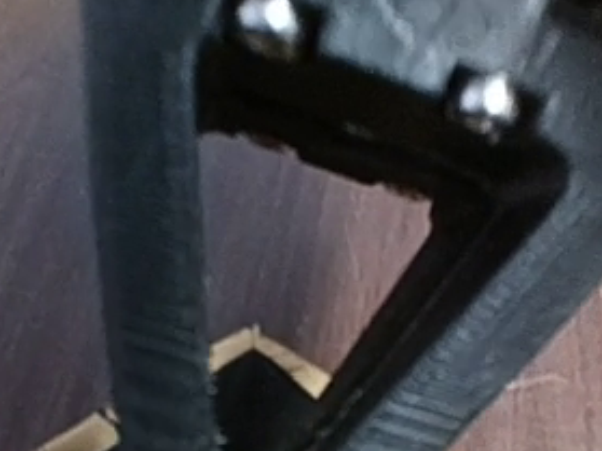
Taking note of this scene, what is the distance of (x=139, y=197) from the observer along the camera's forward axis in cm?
6.5

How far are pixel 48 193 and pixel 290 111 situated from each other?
124 mm

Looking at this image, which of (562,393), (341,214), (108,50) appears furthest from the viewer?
(341,214)

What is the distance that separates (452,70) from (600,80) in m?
0.015

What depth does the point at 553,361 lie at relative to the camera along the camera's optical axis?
6.12 inches

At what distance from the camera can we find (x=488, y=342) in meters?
0.069

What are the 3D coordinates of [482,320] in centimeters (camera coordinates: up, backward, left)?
(-0.9, -6.9, -1.8)

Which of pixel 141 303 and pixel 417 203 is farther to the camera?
pixel 417 203

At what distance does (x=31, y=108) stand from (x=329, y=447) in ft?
0.590

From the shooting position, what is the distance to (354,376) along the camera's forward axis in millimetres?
77

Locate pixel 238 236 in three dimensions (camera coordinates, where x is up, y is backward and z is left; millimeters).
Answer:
(-3, -178, 15)

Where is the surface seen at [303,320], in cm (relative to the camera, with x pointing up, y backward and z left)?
(-2.1, -15.9, 0.0)

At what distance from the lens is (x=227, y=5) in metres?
0.063

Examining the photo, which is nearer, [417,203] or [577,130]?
[577,130]

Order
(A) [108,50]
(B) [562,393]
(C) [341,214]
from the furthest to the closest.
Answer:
(C) [341,214]
(B) [562,393]
(A) [108,50]

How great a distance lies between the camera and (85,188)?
0.618ft

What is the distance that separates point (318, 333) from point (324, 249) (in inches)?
1.07

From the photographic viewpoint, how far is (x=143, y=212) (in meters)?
0.065

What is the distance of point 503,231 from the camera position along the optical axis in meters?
0.071

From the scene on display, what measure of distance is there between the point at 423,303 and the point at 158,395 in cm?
2.9

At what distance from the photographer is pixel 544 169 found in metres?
0.069

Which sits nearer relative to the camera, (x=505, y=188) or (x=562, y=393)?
(x=505, y=188)
